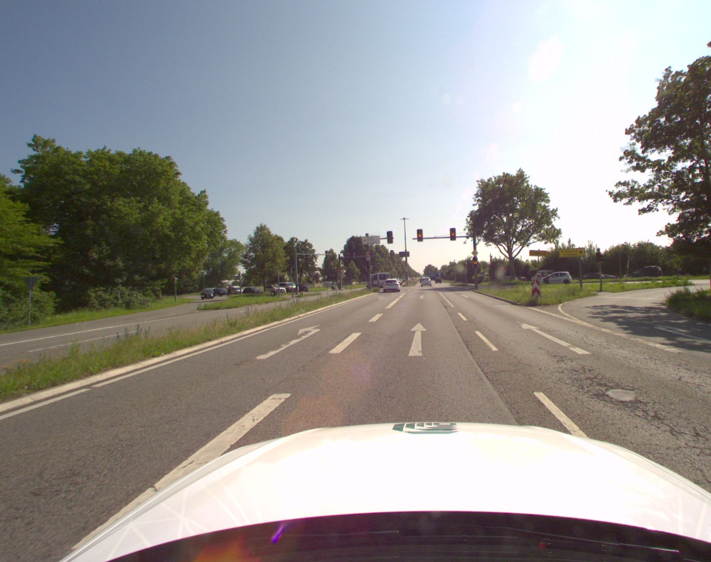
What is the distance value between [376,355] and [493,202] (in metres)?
48.0

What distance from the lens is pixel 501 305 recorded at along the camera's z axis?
62.3 ft

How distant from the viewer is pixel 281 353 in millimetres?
8767

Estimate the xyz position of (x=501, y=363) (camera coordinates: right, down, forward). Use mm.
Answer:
(2621, 1444, 6621)

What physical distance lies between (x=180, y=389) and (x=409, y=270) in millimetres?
66266

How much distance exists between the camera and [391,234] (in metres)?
43.4

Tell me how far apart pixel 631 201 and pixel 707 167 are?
4426mm

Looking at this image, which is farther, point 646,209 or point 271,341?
point 646,209

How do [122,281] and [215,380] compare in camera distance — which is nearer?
[215,380]

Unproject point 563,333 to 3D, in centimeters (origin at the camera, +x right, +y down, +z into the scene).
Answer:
(551, 139, 955)

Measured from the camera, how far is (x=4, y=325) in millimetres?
23345

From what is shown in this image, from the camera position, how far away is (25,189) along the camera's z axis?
3901 centimetres

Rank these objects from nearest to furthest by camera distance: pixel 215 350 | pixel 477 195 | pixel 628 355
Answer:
pixel 628 355 < pixel 215 350 < pixel 477 195

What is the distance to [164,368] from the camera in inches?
313

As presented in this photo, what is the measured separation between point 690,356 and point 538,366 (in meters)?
3.07

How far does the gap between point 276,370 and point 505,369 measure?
3.92 metres

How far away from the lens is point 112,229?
38.8 metres

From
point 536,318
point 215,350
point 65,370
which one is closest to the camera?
point 65,370

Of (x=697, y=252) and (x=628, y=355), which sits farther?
(x=697, y=252)

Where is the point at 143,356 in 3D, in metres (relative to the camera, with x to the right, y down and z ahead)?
(-4.08, 1.46, 8.60)

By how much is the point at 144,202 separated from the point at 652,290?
1855 inches

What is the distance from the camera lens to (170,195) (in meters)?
46.9

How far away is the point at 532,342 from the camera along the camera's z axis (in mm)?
8465
